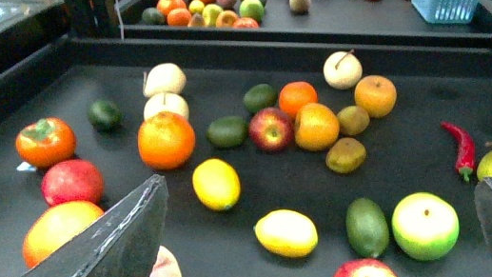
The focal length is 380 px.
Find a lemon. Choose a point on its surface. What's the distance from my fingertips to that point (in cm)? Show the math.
Where the fingertips would meet: at (316, 190), depth ≈ 10.0 cm
Lemon: at (284, 231), depth ≈ 51.0 cm
Forward = object depth − fingertip depth = 51.0 − 10.0 = 41.0 cm
Right of the fingertips ≈ -1.2 cm
Down from the fingertips ≈ 14.7 cm
Total distance = √(forward² + right² + down²) = √(41.0² + (-1.2)² + 14.7²) = 43.6 cm
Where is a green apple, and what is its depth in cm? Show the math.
Location: (423, 220)
Opposite edges: (402, 249), (448, 203)
Apparent size = √((448 − 402)² + (249 − 203)²) = 65 px
Real size ≈ 9.1 cm
Distance from the camera = focal length × real size / apparent size = 380 × 9.1 / 65 = 53.2 cm
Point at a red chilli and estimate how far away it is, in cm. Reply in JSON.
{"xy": [465, 157], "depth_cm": 64.7}
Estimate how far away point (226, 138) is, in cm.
69.9
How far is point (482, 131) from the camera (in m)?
0.766
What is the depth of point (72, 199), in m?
0.541
